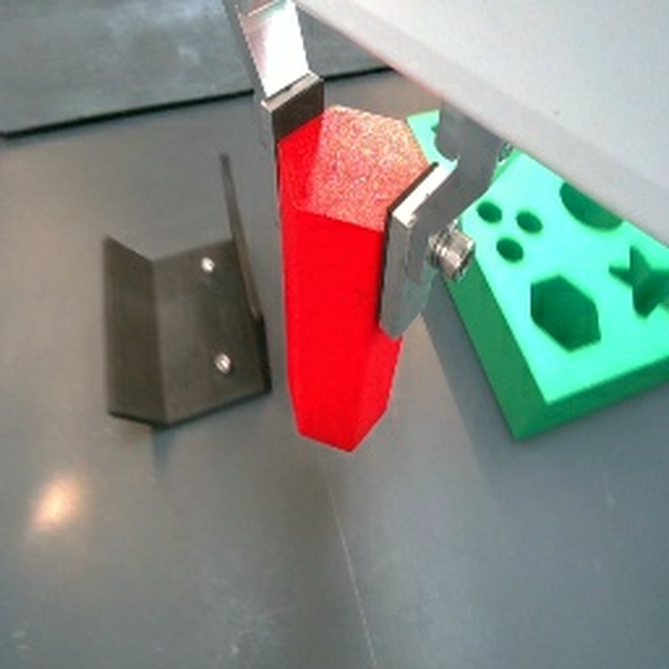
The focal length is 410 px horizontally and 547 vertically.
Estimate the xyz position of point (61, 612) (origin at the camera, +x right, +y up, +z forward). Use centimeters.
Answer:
(-15.8, -12.4, 24.0)

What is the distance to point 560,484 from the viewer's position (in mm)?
286

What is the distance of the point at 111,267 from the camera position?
0.31 m

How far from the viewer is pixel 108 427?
290 mm

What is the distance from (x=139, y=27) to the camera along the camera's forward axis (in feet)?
1.41

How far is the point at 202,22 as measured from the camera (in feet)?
1.45

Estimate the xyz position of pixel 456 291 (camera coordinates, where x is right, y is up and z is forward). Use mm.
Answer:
(108, 27, 343)

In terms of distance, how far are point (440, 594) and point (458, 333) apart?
154mm

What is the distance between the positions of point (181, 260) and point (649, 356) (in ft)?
1.17

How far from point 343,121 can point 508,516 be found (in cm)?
23.4

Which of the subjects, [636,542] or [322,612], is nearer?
[322,612]

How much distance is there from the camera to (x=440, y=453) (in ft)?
0.96

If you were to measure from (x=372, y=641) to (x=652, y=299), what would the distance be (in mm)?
299

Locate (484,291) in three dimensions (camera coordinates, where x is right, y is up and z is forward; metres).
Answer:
(0.118, 0.024, 0.304)

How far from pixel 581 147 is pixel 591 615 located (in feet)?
0.90

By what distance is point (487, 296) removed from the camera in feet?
0.99

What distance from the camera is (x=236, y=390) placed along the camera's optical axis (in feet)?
0.98

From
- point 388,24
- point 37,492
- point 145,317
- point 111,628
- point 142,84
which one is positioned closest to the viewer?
point 388,24

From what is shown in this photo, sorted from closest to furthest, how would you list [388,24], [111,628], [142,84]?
[388,24] → [111,628] → [142,84]

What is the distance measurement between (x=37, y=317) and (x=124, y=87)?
215mm

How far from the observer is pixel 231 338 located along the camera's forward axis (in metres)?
0.32

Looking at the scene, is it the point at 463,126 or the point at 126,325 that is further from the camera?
the point at 126,325

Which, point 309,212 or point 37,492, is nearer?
point 309,212
